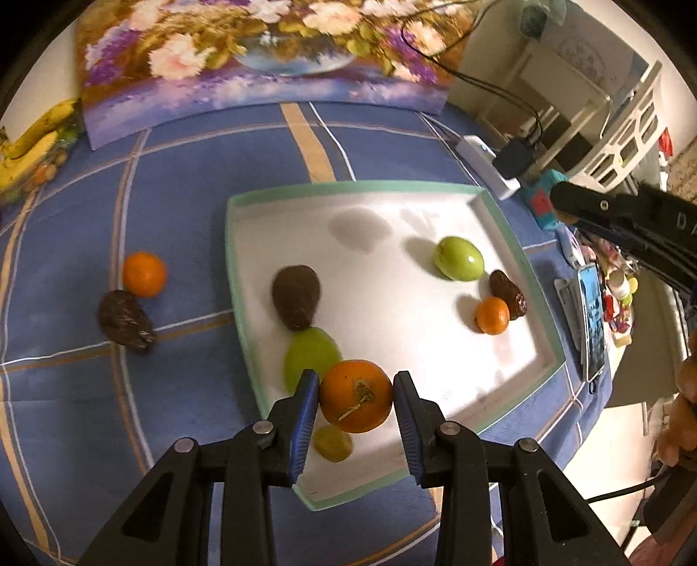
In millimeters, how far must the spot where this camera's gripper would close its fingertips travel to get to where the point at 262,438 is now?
67

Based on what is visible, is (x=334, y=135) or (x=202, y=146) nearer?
(x=202, y=146)

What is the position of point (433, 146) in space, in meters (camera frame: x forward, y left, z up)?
(0.334, -0.120, 0.238)

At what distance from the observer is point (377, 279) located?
0.222 meters

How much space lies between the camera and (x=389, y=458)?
0.173 metres

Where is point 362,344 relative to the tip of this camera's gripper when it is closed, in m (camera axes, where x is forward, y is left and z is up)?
(0.068, -0.008, 0.006)

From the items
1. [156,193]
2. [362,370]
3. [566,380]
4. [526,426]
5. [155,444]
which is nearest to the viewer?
[362,370]

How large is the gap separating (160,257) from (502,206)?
16.72 inches

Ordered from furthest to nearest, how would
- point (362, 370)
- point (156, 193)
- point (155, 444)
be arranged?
point (156, 193), point (155, 444), point (362, 370)

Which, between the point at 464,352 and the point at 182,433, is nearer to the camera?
the point at 182,433

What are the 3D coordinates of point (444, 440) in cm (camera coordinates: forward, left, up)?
(6.9, -2.7, -4.0)

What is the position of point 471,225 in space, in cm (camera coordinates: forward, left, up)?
(28.6, -14.3, 9.7)

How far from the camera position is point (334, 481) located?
156 millimetres

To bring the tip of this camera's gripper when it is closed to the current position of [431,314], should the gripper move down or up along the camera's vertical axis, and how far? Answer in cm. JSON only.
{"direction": "up", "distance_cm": 2.8}

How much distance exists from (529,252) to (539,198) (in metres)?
0.117

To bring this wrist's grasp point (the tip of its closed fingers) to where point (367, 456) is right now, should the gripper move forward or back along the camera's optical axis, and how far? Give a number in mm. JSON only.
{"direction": "forward", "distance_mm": 39}

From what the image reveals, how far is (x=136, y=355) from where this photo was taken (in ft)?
0.487

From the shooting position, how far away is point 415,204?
0.268 m

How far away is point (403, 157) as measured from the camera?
29.5 cm

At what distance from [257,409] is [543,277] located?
0.375m

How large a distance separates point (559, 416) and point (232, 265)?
37.2 cm

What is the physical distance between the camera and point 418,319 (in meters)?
0.219

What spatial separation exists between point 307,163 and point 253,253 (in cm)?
11.7

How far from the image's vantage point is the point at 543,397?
232 millimetres

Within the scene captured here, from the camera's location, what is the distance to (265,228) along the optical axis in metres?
0.210

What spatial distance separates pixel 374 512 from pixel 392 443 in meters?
0.057
